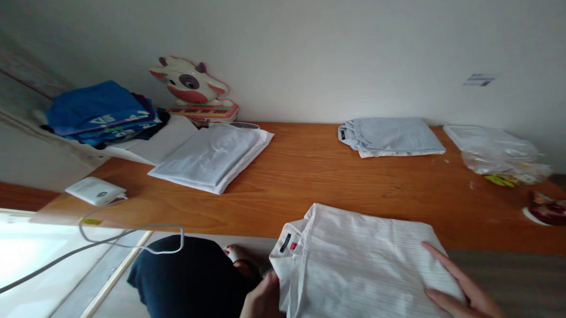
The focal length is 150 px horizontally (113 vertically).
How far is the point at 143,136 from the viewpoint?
0.505 m

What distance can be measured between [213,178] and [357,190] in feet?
1.463

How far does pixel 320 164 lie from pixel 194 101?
59.1 centimetres

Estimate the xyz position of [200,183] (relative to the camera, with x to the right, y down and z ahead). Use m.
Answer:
(-0.249, 0.098, 0.491)

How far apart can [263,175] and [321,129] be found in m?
0.384

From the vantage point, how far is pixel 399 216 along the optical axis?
36.5 cm

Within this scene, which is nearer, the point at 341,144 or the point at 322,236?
the point at 322,236

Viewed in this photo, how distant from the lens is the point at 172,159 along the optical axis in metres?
0.569

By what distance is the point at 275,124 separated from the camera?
0.730 m

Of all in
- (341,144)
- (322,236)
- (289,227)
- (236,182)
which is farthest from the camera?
(341,144)

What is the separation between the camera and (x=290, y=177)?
482mm

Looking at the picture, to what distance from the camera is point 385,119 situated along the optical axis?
578 millimetres

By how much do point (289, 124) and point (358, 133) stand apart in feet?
1.059

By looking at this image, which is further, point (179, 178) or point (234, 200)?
point (179, 178)

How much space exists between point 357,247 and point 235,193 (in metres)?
0.364

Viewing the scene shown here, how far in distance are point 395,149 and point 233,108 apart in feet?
2.199

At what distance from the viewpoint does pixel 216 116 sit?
620 mm

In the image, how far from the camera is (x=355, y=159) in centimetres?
51.2

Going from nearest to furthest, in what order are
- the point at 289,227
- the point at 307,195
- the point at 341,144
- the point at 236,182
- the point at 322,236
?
the point at 322,236 → the point at 289,227 → the point at 307,195 → the point at 236,182 → the point at 341,144

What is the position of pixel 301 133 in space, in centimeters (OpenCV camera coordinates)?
(8.5, -15.1, 64.6)

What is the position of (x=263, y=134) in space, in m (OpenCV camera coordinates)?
(-0.073, -0.128, 0.593)

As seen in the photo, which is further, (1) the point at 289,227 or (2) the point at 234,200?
(2) the point at 234,200

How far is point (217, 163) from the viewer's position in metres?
0.533
